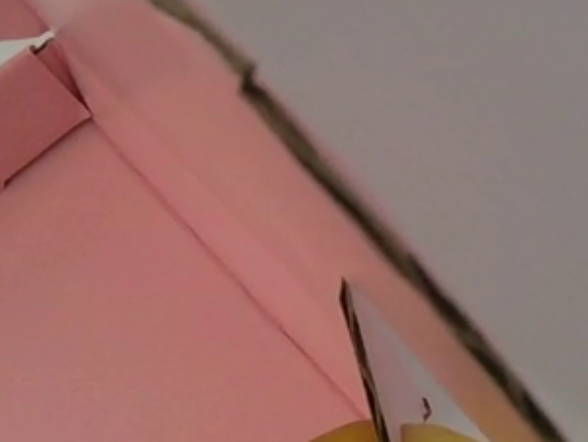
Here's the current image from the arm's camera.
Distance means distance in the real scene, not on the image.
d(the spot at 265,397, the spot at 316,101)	0.092 m
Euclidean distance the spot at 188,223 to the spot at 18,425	0.068 m
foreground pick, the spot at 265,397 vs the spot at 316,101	The spot at 265,397
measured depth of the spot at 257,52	0.252 m
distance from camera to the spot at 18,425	0.215 m
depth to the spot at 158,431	0.208 m
